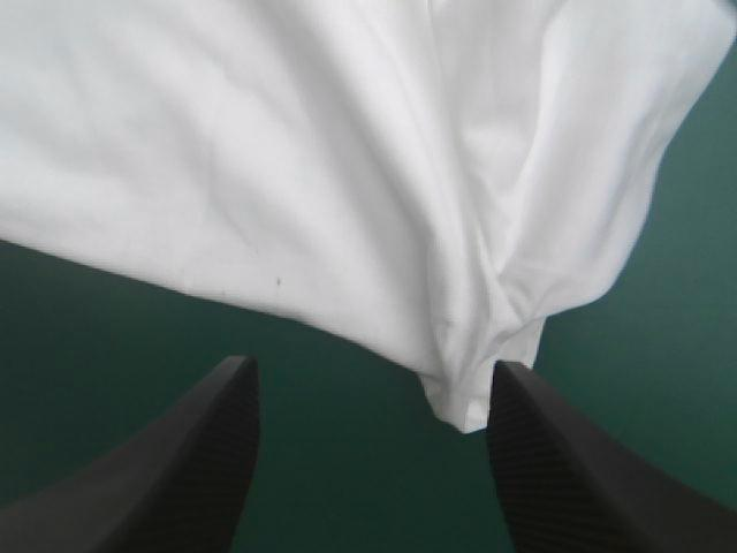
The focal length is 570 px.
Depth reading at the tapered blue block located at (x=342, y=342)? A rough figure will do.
I don't see a tapered blue block.
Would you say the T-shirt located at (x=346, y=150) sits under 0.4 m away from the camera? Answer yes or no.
Yes.
